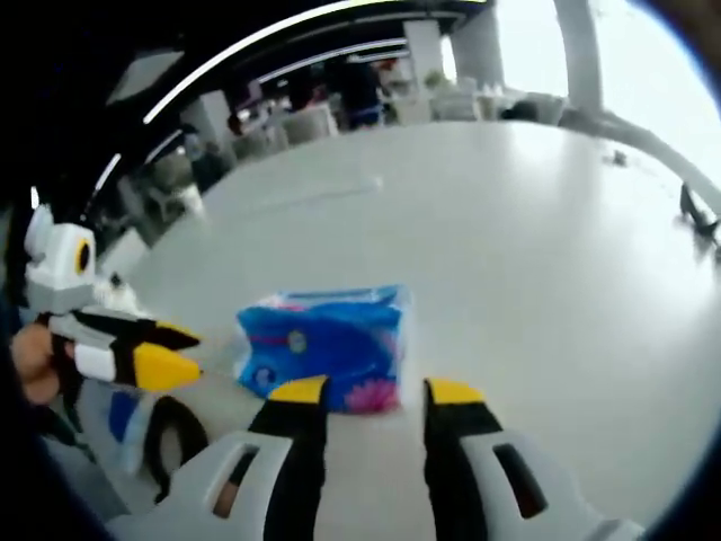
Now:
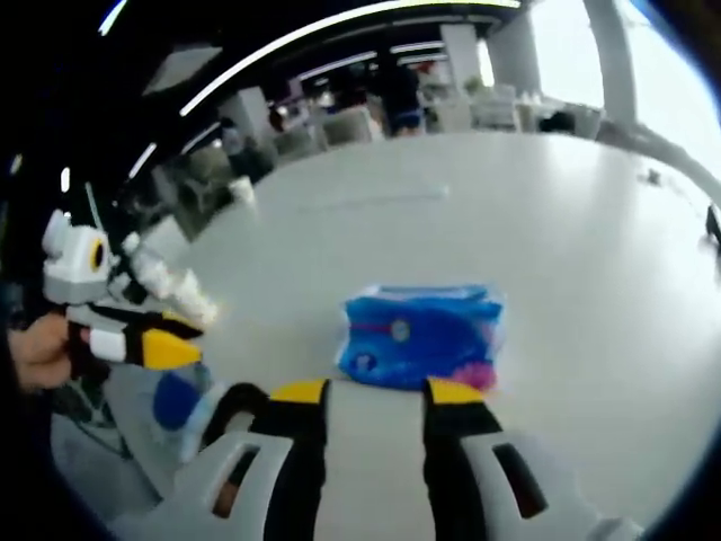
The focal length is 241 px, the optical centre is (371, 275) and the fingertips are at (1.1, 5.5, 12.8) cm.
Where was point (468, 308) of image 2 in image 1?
[364, 315]
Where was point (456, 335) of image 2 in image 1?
[356, 345]
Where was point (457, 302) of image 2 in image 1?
[364, 308]
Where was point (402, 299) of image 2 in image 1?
[309, 306]
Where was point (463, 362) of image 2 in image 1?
[364, 378]
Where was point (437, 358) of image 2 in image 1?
[337, 372]
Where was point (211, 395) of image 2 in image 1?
[142, 410]
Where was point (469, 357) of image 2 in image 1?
[371, 372]
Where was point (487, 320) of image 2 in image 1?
[388, 329]
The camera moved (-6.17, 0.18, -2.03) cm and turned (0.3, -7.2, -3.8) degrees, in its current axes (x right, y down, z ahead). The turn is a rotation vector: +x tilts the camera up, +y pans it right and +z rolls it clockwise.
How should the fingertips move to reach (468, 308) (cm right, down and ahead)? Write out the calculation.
Match in image 1: (364, 315)
Lens distortion: too large to triangulate
Depth by eye ≈ 17.7 cm
Right of the camera ≈ 7.6 cm
Down from the camera ≈ 2.5 cm
From the fingertips = (right, down, depth) − fingertips = (7.6, 2.5, 17.7) − (1.1, 5.5, 12.8) = (6.5, -3.0, 4.9) cm
Between the fingers? no
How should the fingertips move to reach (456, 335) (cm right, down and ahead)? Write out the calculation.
Match in image 1: (356, 345)
Lens distortion: too large to triangulate
Depth by eye ≈ 17.7 cm
Right of the camera ≈ 6.7 cm
Down from the camera ≈ 4.7 cm
From the fingertips = (right, down, depth) − fingertips = (6.7, 4.7, 17.7) − (1.1, 5.5, 12.8) = (5.6, -0.8, 4.9) cm
Between the fingers? no
